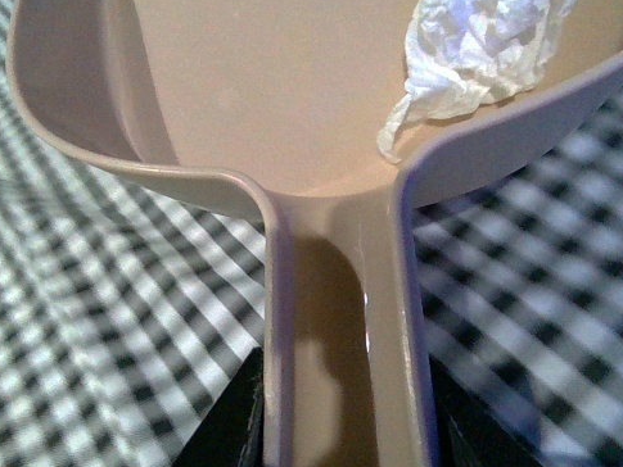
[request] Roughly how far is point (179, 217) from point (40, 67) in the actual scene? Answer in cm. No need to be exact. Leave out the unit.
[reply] 13
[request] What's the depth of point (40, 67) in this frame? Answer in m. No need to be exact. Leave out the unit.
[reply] 0.17
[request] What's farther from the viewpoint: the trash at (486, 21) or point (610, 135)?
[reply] point (610, 135)
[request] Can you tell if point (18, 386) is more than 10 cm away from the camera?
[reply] Yes.
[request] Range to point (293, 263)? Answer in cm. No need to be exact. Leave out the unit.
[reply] 10
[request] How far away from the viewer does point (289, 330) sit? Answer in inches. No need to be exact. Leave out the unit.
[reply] 4
